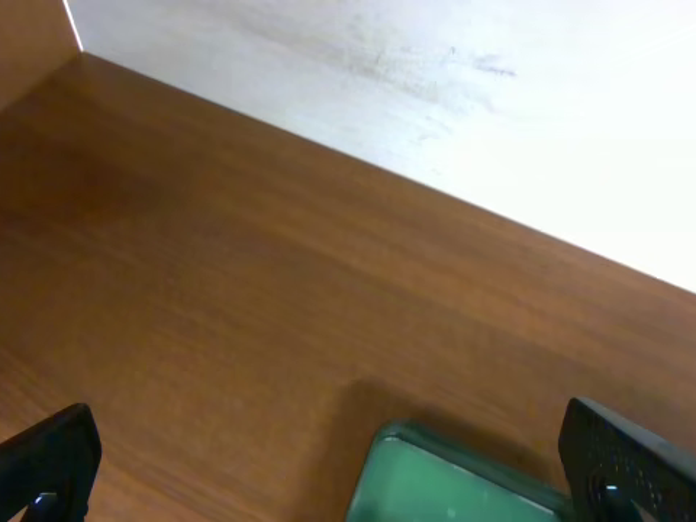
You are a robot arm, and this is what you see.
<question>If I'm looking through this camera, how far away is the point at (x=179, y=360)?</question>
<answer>Looks like 42.6 cm.</answer>
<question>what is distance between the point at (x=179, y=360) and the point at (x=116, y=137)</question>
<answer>About 31.3 cm, straight-line.</answer>
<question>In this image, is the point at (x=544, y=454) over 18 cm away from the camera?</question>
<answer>yes</answer>
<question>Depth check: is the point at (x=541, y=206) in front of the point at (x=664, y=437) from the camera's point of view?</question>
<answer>no</answer>
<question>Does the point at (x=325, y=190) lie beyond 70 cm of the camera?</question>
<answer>no</answer>
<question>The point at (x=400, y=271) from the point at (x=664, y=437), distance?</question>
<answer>It's about 29.7 cm.</answer>
